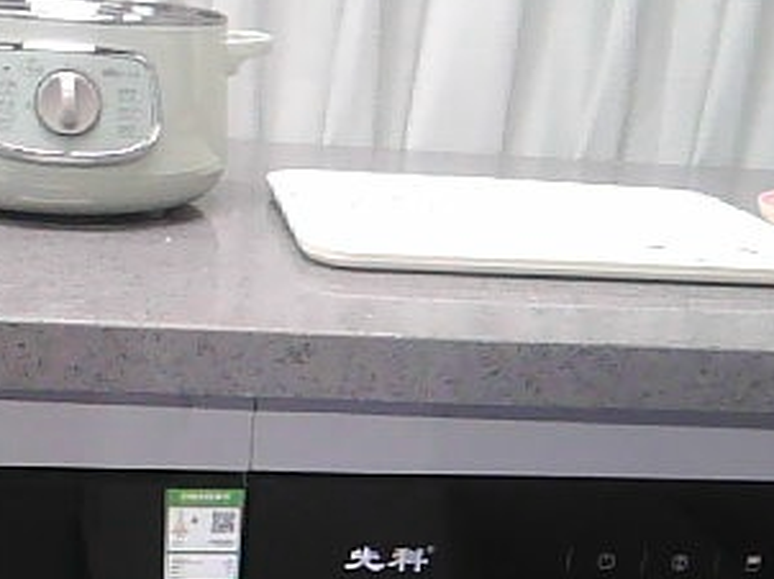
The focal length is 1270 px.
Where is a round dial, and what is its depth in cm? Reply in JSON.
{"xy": [67, 96], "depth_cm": 78.7}
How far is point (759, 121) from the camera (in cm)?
132.2
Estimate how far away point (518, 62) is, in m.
1.269
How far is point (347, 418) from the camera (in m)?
0.703
